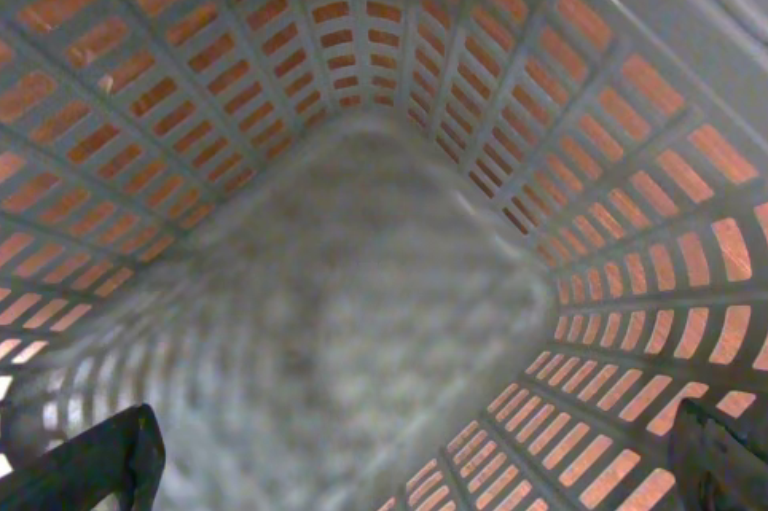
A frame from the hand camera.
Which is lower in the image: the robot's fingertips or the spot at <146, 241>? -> the robot's fingertips
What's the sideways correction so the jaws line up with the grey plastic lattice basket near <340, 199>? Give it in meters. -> 0.061 m left
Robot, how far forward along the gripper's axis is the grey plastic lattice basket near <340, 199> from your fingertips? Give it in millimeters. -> 299 mm
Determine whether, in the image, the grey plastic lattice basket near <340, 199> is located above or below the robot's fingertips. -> above
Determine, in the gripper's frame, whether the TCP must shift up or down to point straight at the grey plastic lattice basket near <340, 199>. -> down
